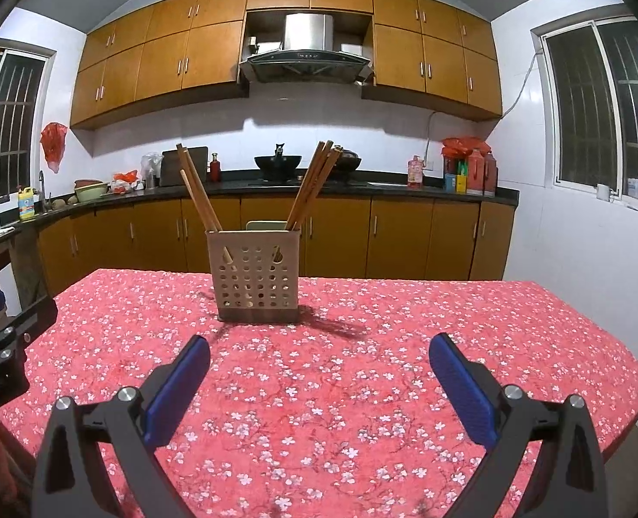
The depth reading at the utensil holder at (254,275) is 37.5 cm.
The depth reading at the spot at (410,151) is 199.7 cm.
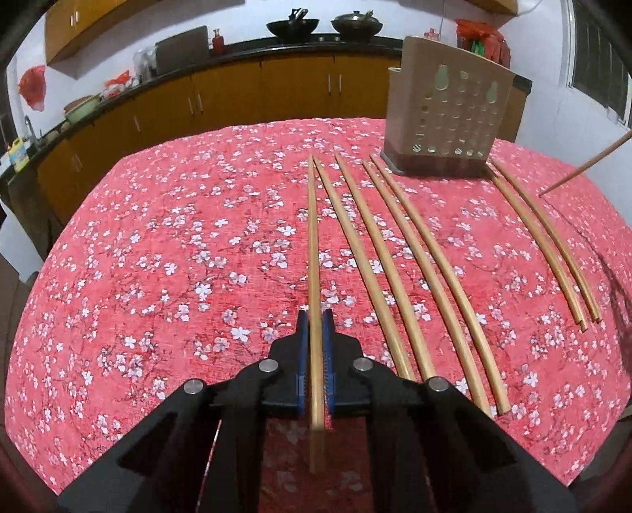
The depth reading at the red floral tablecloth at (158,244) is 17.6 cm.
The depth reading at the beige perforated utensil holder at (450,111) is 17.7 cm.
